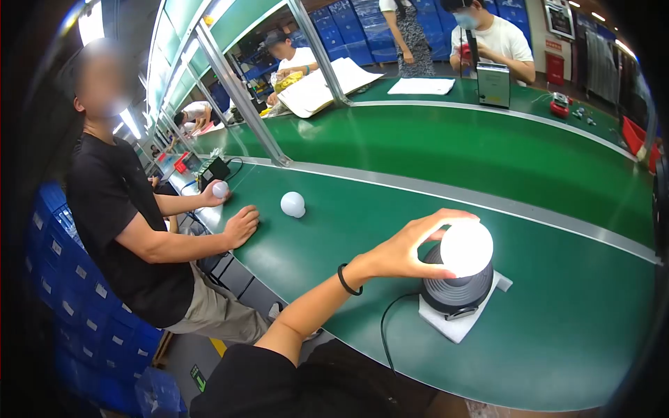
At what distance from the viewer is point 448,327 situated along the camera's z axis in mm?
244

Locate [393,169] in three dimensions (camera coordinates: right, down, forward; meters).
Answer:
(0.308, -0.233, 1.256)

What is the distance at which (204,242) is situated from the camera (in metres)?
0.461

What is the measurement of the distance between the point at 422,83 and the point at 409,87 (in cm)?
8.9

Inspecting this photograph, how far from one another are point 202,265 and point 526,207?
1310 millimetres

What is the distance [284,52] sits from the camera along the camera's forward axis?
1.309 metres

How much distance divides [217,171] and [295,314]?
2.836ft

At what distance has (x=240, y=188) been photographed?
0.803 metres

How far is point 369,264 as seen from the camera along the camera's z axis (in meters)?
0.250

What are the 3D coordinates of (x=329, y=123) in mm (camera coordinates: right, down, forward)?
(-71, -471, 1122)

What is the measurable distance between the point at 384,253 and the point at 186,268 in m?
0.744

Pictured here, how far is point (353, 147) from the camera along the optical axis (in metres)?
1.189

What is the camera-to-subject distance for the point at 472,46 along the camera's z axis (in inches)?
21.26

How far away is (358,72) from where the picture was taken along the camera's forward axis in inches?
42.44

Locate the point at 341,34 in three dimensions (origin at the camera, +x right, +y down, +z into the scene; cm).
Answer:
(-1.7, -352.5, 330.4)

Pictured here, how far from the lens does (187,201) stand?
678 mm
